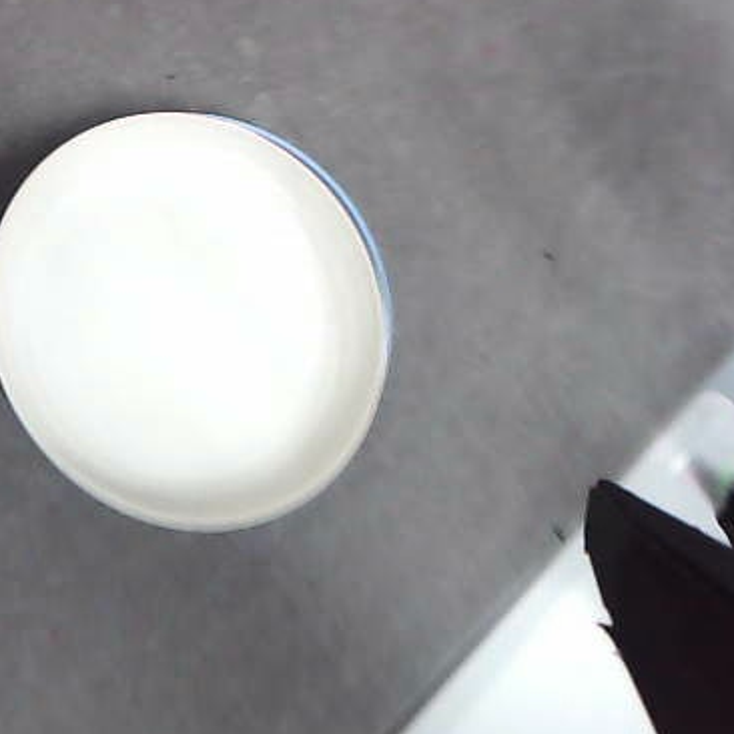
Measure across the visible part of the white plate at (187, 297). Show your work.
Physical size ≈ 20.1 cm
Edges: (188, 113), (188, 528)
Size in the image = 528 - 113 = 415 px
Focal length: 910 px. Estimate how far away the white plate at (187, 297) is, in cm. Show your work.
Depth = focal length · physical size / size in the image = 910 · 20.1 / 415 = 44.1 cm
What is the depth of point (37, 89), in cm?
45.9
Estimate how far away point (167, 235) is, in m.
0.453
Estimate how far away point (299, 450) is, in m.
0.449
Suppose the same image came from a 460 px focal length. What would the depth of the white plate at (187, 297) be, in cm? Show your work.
Depth = focal length · physical size / size in the image = 460 · 20.1 / 415 = 22.3 cm
